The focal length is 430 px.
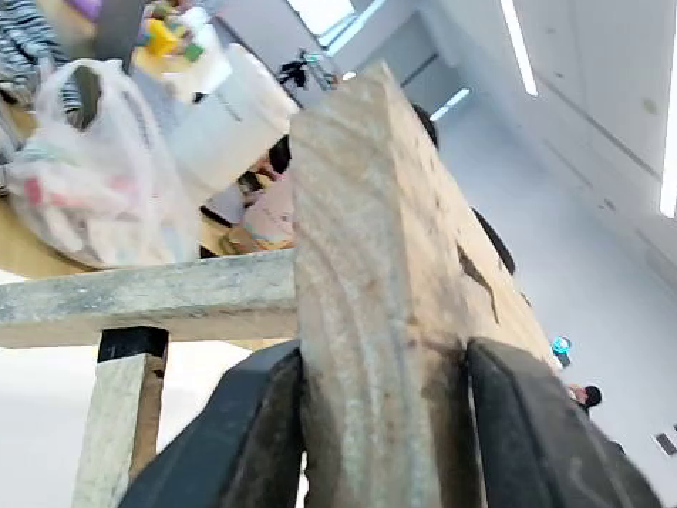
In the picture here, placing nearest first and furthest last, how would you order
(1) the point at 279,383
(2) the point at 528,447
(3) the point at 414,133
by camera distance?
1. (2) the point at 528,447
2. (1) the point at 279,383
3. (3) the point at 414,133

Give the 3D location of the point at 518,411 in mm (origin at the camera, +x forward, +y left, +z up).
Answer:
(63, -28, -25)

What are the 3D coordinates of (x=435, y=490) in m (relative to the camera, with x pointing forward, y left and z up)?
(0.069, -0.017, -0.040)

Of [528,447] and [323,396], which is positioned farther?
[323,396]

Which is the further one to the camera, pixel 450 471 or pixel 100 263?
pixel 100 263

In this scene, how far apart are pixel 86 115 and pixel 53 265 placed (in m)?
0.15

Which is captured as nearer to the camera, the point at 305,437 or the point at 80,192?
the point at 305,437

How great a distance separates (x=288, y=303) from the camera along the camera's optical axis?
12.0cm

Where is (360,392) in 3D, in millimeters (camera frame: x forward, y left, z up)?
(81, -4, -27)

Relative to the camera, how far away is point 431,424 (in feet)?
0.24

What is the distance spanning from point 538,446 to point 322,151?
0.272 ft

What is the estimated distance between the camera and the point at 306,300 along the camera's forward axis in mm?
97

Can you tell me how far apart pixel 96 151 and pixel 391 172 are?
16.59 inches

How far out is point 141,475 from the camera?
6.2cm

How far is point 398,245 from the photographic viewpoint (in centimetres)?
9.1

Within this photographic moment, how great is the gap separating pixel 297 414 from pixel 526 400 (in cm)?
4.4

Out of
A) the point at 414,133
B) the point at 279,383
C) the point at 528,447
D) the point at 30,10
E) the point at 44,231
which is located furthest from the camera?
the point at 30,10

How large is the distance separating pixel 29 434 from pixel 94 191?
9.24 inches

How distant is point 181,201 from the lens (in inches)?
20.46

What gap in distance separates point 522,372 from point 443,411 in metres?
0.02

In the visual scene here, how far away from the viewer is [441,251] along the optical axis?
109 mm

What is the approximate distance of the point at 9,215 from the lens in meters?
0.41

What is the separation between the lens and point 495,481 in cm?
6.8
